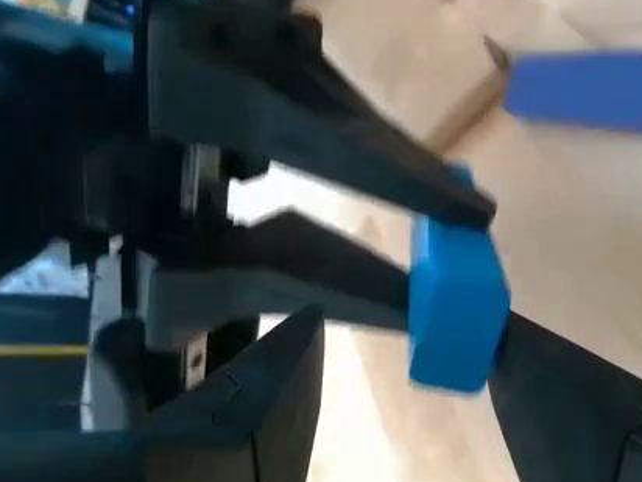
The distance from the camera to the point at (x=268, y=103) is 115 mm.
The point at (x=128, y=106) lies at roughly 137 mm from the camera.
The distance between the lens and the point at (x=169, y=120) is 118 mm.
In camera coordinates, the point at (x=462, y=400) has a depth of 214 mm.
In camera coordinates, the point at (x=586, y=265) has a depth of 175 mm.
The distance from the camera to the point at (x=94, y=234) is 148 mm.
